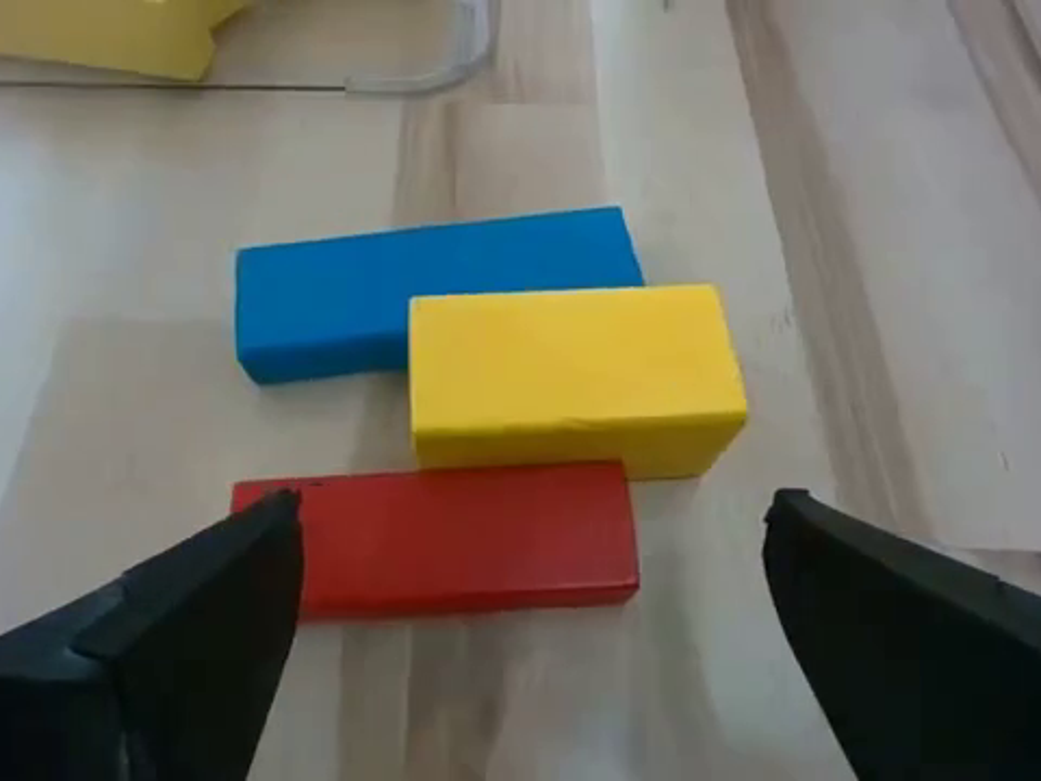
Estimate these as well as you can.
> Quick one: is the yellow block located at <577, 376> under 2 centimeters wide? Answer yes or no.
No
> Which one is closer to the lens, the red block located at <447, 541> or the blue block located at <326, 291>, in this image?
Closer: the red block
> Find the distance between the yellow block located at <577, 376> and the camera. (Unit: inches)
Estimated at 5.1 inches.
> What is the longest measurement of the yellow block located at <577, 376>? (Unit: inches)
close to 2.4 inches
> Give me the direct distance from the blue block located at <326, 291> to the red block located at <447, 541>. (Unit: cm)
Around 6.1 centimeters.
